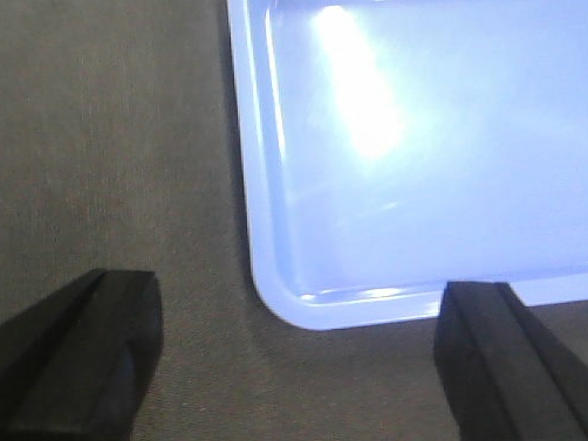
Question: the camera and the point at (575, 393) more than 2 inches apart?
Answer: yes

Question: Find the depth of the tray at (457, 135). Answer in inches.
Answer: 14.8 inches

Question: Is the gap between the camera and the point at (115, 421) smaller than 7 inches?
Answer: yes

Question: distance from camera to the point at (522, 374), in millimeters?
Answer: 85 millimeters

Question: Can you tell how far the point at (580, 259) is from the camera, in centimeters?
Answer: 34.8 centimeters

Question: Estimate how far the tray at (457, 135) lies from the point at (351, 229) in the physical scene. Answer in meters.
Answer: 0.099 meters

